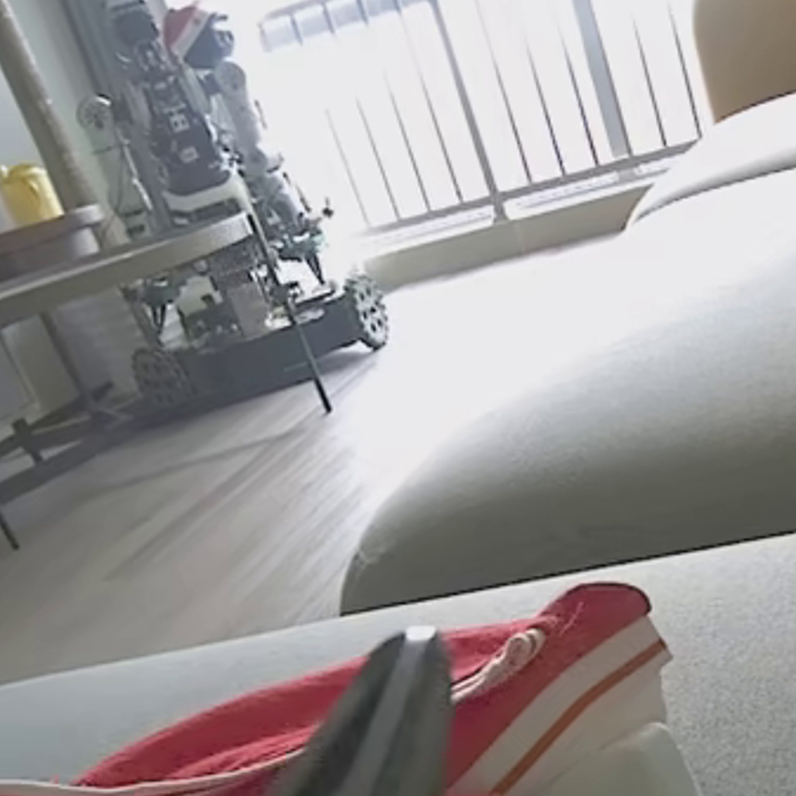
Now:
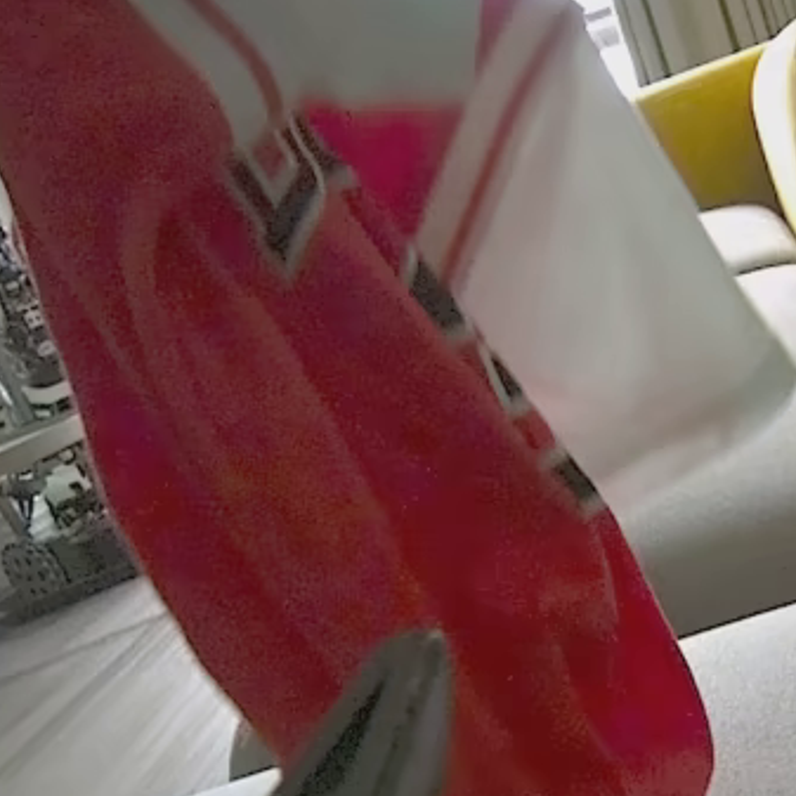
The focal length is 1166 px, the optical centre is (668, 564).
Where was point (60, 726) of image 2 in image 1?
[174, 533]
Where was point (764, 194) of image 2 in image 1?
out of view
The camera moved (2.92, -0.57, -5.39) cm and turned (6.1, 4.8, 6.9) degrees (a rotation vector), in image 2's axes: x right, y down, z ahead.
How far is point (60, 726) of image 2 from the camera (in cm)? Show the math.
In image 1: (174, 533)
Lens distortion: small
Without the rotation = (174, 533) rotated by (-6.1, -4.8, -6.9) degrees = (59, 727)
Parallax in x = 59 - 60 = -1 px, too small to triangulate
Estimated depth ≈ 212.0 cm
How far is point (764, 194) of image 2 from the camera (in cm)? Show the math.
In image 1: out of view, so can't triangulate
Estimated depth ≈ 284.9 cm
